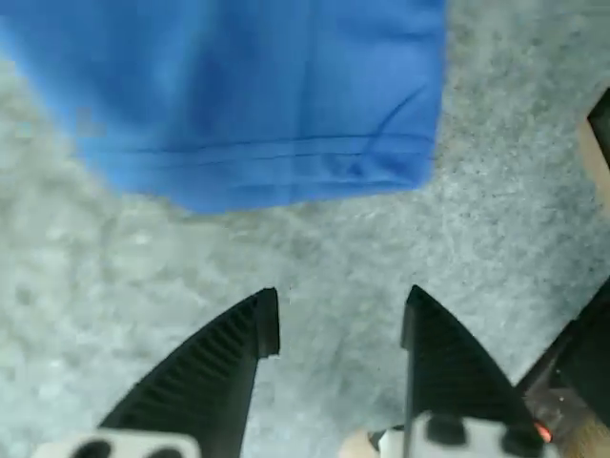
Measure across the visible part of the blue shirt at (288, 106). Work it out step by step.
True size ≈ 15.5 cm
Edges: (49, 106), (440, 106)
Size in pixels = 440 − 49 = 391 px
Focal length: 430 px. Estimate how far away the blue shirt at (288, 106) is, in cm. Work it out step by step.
Distance = focal length × true size ÷ size in pixels = 430 × 15.5 ÷ 391 = 17.0 cm
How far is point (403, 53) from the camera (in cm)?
16.4
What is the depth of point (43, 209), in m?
0.186
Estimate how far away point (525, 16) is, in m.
0.159
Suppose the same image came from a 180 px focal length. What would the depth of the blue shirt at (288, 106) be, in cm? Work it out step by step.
Distance = focal length × true size ÷ size in pixels = 180 × 15.5 ÷ 391 = 7.1 cm
